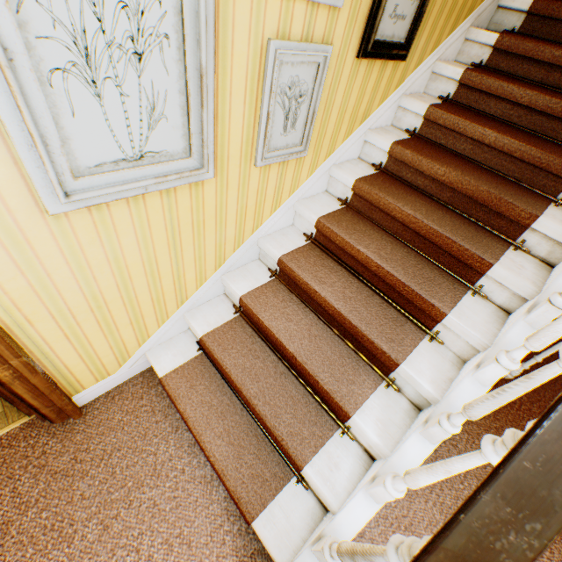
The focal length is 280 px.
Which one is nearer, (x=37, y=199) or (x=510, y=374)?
(x=37, y=199)

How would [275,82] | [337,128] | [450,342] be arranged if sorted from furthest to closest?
[337,128] → [450,342] → [275,82]

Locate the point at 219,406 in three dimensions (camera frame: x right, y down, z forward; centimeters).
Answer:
(-43, 88, 197)

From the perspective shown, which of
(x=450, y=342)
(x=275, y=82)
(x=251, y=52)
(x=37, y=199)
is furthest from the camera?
(x=450, y=342)

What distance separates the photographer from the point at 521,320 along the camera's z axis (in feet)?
5.01

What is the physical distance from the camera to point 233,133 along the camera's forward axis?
1463 millimetres

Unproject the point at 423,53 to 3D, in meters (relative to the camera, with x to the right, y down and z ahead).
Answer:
(1.08, -1.73, 2.13)

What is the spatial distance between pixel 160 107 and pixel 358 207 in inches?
61.6

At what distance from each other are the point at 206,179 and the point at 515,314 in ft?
6.28

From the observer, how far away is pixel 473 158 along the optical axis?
2.11 metres

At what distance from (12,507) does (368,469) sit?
209cm

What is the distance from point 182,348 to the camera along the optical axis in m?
2.22

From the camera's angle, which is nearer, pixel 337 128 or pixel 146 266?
pixel 146 266

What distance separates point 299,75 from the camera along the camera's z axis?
1499mm

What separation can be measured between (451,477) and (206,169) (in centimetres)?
276

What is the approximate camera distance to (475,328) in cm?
162

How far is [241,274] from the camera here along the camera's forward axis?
223 cm

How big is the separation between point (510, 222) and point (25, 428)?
11.5 ft

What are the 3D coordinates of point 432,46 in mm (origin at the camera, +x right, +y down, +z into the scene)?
(1162, -1796, 2156)

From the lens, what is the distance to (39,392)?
1.64 meters

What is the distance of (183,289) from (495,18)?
349 cm

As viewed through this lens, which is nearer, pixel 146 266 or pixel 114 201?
pixel 114 201

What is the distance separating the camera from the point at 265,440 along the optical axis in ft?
6.15
